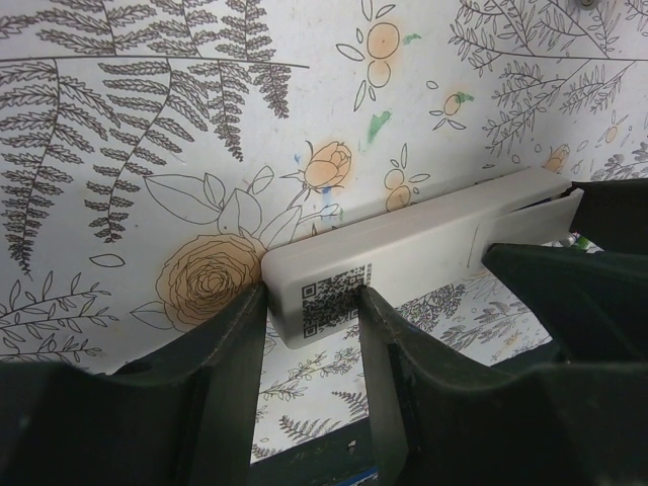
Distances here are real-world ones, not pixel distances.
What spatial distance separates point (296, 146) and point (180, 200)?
41 millimetres

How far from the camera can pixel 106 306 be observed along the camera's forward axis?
0.407ft

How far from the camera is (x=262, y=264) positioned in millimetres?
142

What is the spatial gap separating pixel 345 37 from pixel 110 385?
0.116 m

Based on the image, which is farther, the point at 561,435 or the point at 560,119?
the point at 560,119

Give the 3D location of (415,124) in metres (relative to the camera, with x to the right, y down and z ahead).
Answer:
(0.038, -0.046, 0.150)

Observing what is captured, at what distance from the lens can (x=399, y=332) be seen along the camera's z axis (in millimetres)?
97

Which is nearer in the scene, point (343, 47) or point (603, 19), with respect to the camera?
point (343, 47)

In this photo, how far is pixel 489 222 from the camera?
16.5 cm

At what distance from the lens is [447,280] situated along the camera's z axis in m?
0.172

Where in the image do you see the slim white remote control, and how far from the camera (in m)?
[425, 238], 0.151 m

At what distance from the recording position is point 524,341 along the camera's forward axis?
0.298m

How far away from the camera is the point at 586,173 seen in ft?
0.750

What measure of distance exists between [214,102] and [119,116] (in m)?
0.025

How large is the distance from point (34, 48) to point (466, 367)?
114 mm

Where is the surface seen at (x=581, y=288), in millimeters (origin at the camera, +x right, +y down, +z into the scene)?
(98, 15, 145)

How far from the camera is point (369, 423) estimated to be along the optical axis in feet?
0.805

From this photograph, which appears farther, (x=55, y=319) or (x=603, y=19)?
(x=603, y=19)
